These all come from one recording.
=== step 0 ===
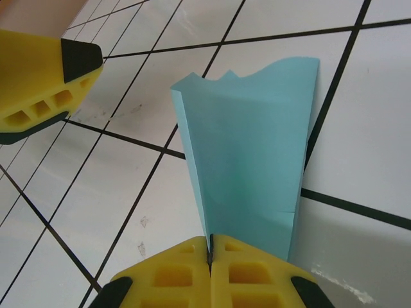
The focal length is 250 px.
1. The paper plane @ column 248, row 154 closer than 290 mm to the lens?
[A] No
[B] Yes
B
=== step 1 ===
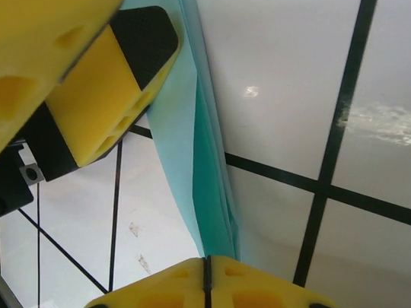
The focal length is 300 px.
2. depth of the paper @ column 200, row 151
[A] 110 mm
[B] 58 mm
A
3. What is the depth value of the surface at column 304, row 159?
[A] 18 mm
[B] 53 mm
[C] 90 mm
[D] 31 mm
C
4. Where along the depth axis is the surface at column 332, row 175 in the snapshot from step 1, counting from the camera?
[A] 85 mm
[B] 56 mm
A
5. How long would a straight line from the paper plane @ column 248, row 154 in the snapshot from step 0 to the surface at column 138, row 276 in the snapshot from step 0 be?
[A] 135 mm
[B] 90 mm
B
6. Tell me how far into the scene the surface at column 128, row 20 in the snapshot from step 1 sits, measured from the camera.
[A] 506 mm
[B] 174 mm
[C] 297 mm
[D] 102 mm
D
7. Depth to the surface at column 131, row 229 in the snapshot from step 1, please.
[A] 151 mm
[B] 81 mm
A
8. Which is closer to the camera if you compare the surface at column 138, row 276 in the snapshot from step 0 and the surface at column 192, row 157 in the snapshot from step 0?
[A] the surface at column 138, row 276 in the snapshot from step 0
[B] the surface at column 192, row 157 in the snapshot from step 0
A
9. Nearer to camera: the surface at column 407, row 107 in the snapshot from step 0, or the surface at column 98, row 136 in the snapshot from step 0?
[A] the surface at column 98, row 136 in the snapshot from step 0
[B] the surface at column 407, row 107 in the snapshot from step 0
B
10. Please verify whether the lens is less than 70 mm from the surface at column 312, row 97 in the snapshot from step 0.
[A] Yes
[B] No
B
